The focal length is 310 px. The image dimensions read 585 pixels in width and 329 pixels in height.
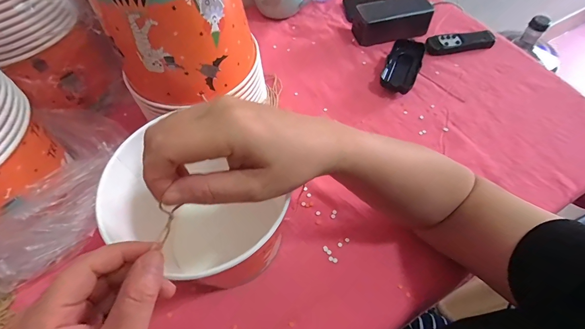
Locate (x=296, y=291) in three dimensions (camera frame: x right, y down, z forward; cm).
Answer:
(0.5, 13.9, 34.0)

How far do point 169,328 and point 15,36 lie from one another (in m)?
0.354

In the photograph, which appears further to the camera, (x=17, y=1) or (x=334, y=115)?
(x=334, y=115)

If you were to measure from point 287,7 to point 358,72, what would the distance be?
0.629 ft

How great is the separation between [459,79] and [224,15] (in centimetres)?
40.1

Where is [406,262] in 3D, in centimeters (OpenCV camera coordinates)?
(12.9, 11.1, 35.3)

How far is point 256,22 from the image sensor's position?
23.20 inches

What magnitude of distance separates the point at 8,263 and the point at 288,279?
0.291m

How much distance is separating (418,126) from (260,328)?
0.343 metres

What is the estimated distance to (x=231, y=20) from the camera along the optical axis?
0.307 meters

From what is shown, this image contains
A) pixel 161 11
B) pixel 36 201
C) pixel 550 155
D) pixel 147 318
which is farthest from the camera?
pixel 550 155

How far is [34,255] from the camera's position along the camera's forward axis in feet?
1.092

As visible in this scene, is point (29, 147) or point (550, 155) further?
point (550, 155)

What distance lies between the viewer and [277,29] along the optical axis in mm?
581

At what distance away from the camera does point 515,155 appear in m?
0.430

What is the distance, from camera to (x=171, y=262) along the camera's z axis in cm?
34.7

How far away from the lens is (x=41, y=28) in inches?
13.84

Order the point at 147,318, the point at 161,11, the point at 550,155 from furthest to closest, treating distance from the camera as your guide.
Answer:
1. the point at 550,155
2. the point at 161,11
3. the point at 147,318

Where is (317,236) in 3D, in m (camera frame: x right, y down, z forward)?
(0.030, 0.086, 0.374)

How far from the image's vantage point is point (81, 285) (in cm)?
17.2

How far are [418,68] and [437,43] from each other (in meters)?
0.081

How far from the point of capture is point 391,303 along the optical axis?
0.335 meters
